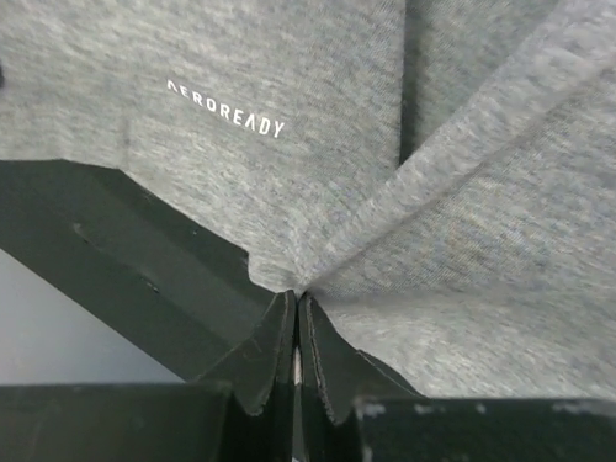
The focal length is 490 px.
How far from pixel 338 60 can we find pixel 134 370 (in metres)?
0.208

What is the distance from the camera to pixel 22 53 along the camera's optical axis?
0.153 m

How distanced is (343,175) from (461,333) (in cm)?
7.1

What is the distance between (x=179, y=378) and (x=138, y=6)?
0.605ft

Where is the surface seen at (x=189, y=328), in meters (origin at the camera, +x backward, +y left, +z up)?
(-0.231, 0.057, -0.047)

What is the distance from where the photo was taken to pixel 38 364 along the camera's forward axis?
30.6 cm

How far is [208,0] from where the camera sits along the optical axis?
13.8 cm

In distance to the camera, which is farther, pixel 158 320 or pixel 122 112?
pixel 158 320

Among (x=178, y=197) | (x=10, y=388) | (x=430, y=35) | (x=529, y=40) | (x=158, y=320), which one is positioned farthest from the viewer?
(x=158, y=320)

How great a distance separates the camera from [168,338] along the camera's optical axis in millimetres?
241

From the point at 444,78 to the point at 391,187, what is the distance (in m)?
0.036

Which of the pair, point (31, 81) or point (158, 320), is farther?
point (158, 320)

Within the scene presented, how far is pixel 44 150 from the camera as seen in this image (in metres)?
0.182

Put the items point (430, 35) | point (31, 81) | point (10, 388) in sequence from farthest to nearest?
point (31, 81)
point (430, 35)
point (10, 388)

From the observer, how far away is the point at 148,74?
6.20 inches

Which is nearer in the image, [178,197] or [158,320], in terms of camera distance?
[178,197]

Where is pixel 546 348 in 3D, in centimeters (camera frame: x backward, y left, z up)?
(-16.4, -8.1, -4.0)

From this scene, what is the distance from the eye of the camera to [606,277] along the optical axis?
0.141 m

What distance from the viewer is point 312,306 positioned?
0.128 m

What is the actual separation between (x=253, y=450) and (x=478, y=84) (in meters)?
0.124

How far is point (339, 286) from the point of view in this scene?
0.170 metres

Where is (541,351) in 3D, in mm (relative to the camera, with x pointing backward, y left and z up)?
(-165, -80, -42)

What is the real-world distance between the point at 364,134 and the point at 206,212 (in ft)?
0.229
